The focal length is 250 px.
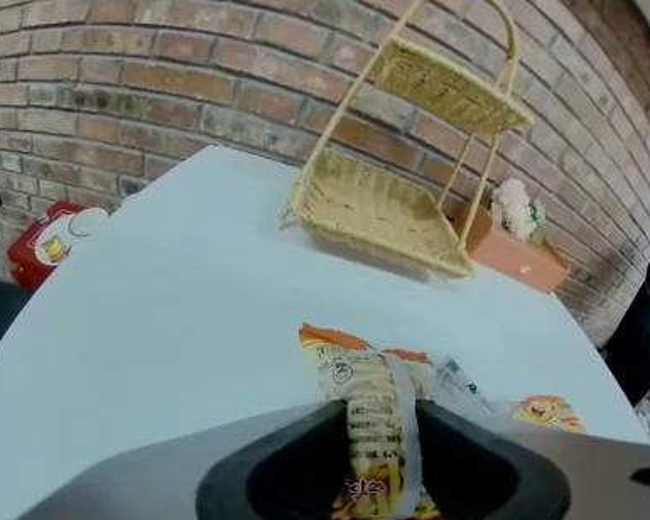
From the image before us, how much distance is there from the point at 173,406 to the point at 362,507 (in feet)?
0.40

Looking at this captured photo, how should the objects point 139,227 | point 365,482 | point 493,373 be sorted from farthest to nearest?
1. point 139,227
2. point 493,373
3. point 365,482

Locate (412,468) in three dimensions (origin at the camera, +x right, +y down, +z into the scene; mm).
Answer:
(31, 81, 76)

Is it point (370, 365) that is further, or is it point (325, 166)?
point (325, 166)

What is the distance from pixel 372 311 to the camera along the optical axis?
0.24 m

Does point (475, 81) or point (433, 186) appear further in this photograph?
point (433, 186)

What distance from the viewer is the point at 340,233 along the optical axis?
247mm

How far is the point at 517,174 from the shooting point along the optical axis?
1.507 feet

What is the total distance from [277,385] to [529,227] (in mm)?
519

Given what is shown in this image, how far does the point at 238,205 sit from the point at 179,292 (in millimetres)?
158

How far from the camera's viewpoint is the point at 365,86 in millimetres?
397

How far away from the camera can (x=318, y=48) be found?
364 millimetres

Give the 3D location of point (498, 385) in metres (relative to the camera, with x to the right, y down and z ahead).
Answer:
(0.176, 0.130, 0.204)

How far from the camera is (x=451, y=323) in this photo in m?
0.26

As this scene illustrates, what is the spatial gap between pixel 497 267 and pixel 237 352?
1.533 feet

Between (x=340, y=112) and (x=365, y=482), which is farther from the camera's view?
(x=340, y=112)

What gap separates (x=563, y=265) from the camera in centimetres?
40.6

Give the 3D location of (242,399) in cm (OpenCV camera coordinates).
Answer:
(-5.5, 8.7, 14.8)

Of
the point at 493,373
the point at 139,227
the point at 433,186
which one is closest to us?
the point at 493,373

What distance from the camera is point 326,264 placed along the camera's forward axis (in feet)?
0.93

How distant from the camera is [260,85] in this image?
40.3 centimetres

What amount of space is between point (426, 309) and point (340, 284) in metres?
0.10

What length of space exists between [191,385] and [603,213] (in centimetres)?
98.3
